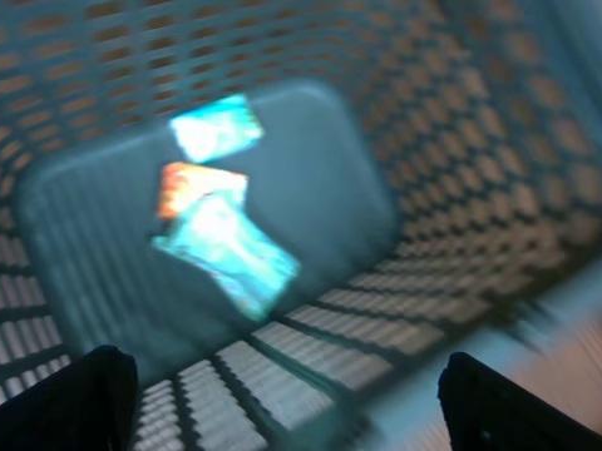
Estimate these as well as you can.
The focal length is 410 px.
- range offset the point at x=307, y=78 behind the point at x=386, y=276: 3.1 inches
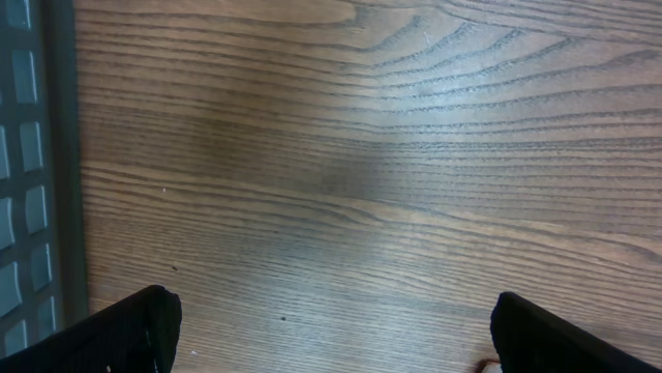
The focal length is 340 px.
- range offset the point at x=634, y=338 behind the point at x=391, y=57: 1.7 inches
